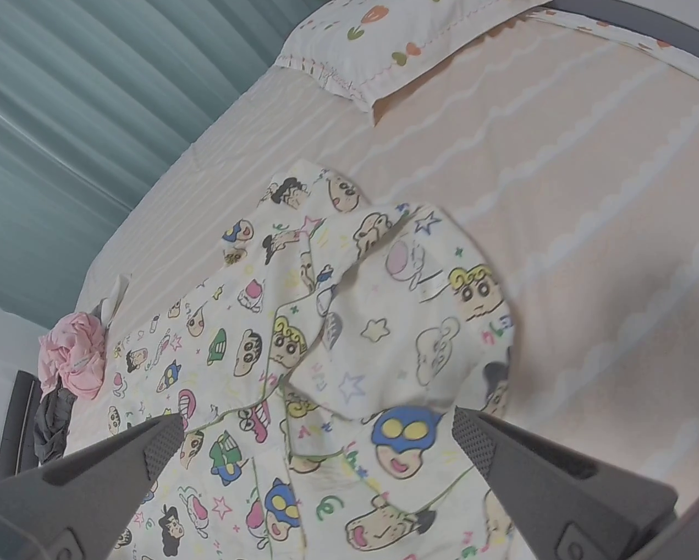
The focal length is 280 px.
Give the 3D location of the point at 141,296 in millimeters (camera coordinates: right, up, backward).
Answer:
(-473, -40, -548)

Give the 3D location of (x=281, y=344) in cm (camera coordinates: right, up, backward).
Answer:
(-6.4, -6.2, -26.3)

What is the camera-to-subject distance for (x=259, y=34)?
1062 millimetres

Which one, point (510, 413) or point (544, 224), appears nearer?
point (510, 413)

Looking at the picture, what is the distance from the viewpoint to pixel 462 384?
173mm

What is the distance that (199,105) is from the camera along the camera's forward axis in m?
1.169

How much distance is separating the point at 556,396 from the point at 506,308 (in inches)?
2.55

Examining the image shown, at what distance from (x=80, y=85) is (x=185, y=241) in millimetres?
1298

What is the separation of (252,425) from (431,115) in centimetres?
40.0

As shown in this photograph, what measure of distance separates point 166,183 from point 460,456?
48.83 inches

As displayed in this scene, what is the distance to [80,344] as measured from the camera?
49.7 centimetres

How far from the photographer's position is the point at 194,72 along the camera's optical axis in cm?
105.7

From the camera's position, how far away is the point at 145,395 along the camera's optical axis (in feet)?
1.176

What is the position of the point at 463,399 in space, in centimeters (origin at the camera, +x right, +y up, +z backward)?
(6.9, -7.0, -16.0)

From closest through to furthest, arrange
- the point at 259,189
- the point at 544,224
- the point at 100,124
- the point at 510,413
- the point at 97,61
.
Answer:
the point at 510,413 → the point at 544,224 → the point at 259,189 → the point at 97,61 → the point at 100,124

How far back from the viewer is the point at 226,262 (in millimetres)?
377

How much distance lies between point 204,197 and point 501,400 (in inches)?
26.34

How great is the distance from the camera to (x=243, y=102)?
2.912 ft

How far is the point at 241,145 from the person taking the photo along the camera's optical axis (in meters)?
0.631

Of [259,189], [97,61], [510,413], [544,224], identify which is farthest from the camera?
[97,61]

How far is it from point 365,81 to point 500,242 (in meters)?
0.291

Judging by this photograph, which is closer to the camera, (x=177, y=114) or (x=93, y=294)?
(x=93, y=294)

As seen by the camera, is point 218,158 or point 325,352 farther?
point 218,158
